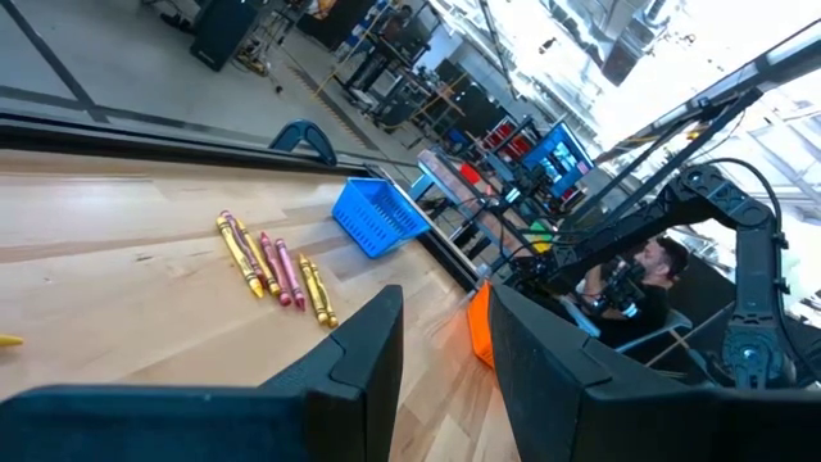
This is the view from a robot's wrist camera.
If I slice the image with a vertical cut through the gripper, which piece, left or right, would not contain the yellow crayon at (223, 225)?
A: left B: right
B
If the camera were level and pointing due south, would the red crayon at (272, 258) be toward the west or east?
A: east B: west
A
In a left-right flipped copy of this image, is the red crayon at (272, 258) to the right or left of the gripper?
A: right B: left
A
